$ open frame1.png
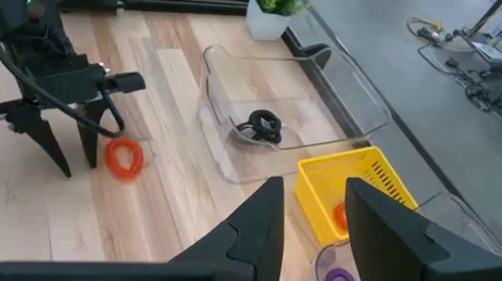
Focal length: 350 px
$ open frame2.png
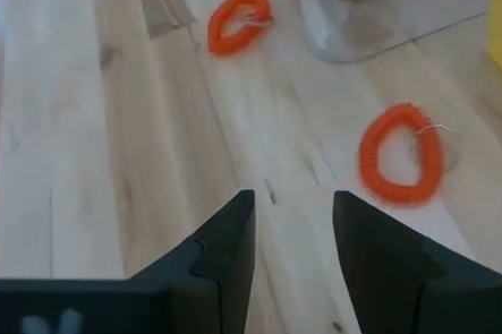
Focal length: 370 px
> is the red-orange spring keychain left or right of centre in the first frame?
Left
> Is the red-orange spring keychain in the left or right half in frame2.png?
Right
